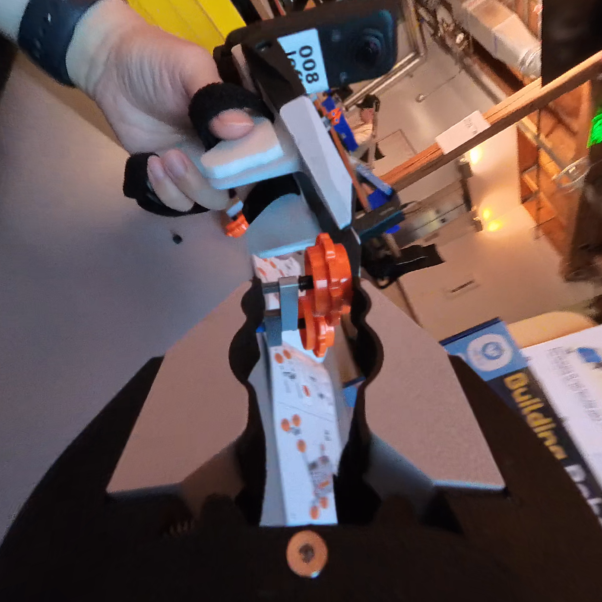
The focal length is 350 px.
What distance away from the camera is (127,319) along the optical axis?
232 mm

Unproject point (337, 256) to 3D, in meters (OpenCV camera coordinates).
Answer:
(0.015, -0.018, 0.138)

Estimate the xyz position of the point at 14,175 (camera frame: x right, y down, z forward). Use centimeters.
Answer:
(-16.8, -7.4, 21.4)

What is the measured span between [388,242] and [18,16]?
2612 mm

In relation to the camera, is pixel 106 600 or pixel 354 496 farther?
pixel 354 496

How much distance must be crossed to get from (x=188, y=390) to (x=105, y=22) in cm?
22.8

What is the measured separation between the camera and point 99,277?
0.23 m

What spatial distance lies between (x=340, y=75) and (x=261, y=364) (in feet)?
0.81

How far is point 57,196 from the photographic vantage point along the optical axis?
0.23 metres

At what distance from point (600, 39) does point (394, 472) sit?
13.809 ft

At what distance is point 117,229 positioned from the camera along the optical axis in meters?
0.27

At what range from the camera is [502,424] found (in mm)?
72

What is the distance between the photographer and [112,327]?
22.0cm

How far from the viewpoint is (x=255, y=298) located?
12.2cm

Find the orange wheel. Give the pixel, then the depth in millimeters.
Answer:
[324,296], 139 millimeters

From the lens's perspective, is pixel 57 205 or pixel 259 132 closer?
pixel 259 132

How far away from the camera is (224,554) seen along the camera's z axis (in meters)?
0.05

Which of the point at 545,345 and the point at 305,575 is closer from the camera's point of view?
the point at 305,575
